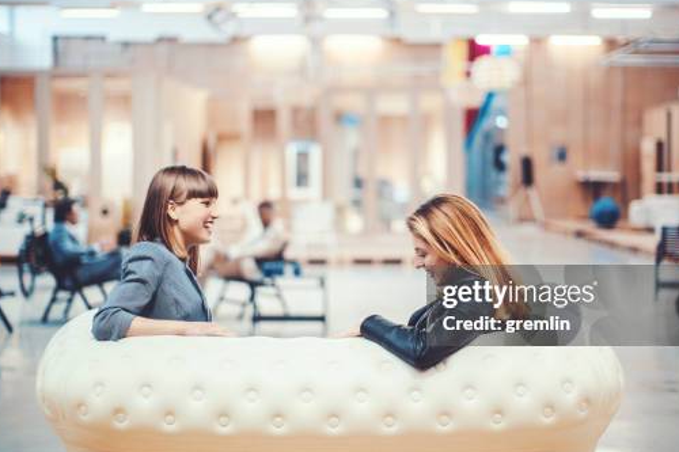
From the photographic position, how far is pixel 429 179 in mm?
15088

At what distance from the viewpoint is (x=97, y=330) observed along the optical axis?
8.27 ft

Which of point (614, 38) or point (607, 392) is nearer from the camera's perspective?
point (607, 392)

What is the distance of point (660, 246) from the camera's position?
9.00 meters

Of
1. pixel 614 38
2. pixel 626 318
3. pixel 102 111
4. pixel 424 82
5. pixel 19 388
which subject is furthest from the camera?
pixel 614 38

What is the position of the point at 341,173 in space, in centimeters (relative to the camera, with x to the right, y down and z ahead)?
(4, -92, 1569)

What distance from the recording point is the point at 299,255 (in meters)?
13.5

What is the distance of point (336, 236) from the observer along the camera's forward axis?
14.9 meters

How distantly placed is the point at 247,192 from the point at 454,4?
5.07 meters

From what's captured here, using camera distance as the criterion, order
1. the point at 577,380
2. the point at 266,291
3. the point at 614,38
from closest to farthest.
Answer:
the point at 577,380, the point at 266,291, the point at 614,38

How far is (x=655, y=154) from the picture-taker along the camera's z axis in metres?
18.8

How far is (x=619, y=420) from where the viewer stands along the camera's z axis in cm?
475

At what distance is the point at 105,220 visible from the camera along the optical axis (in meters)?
12.2

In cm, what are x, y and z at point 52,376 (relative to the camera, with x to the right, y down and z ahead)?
(-77, 40, 244)

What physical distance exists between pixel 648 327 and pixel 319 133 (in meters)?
8.71

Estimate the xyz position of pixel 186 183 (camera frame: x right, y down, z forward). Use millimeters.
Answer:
(-468, -129, 2771)

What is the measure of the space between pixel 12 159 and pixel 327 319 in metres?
3.13

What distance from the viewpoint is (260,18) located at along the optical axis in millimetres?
16734

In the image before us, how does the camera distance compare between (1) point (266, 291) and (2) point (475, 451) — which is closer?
(2) point (475, 451)

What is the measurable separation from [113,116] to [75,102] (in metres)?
1.34

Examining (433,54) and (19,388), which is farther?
(433,54)

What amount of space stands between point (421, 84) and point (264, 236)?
7.39 metres

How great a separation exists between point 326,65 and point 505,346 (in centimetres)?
1510
